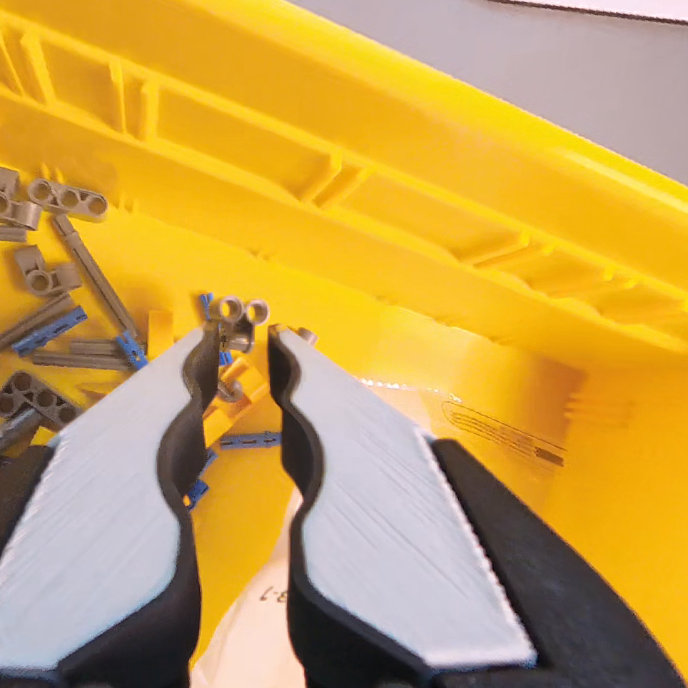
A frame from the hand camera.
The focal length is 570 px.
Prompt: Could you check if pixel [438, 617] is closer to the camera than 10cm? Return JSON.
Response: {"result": true}

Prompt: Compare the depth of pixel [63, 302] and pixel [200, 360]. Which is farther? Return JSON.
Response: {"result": "pixel [63, 302]"}

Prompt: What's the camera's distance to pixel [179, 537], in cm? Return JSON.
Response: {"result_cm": 7.3}

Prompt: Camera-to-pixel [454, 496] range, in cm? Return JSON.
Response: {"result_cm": 8.8}

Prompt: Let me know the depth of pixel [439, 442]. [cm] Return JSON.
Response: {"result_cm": 9.9}

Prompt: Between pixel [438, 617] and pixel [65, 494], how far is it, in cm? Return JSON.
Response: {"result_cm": 5.4}

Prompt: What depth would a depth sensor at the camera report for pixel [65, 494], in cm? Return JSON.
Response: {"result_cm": 7.8}

